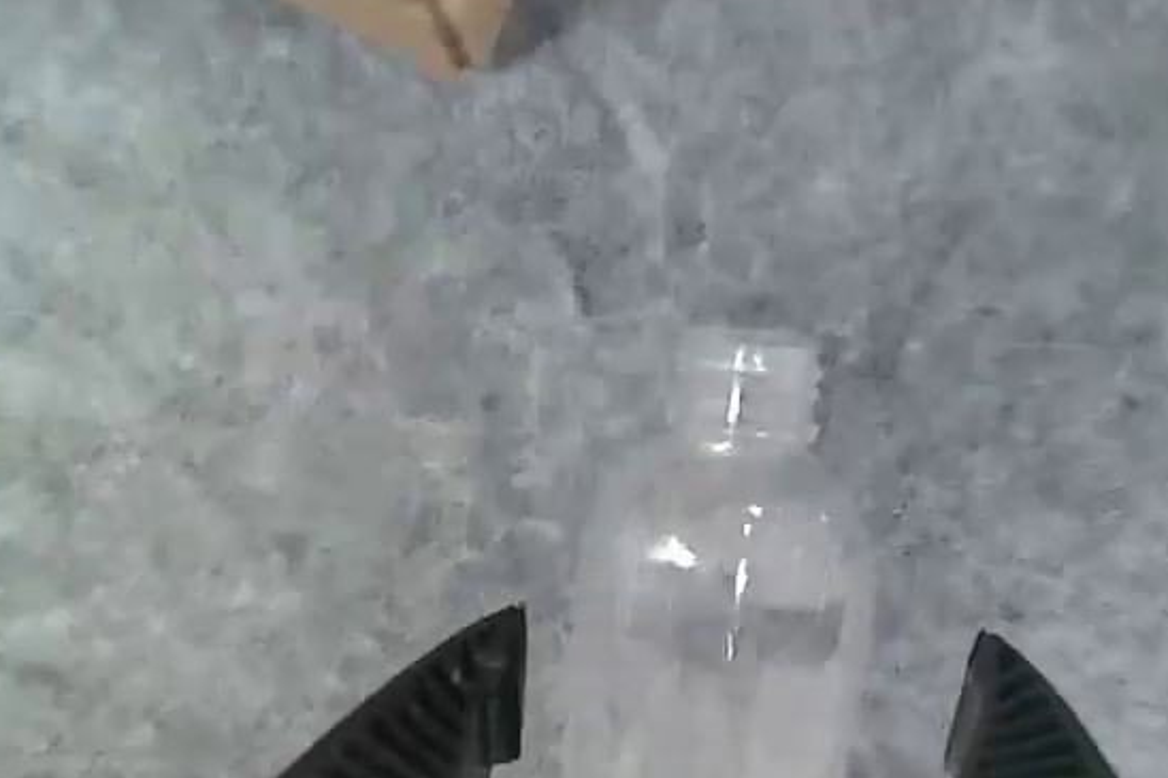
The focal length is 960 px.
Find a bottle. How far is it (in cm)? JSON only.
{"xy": [721, 619], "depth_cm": 15.4}
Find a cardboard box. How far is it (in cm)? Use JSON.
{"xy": [442, 20], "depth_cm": 9.2}
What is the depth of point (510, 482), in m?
0.150
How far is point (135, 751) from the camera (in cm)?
15.5
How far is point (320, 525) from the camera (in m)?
0.148
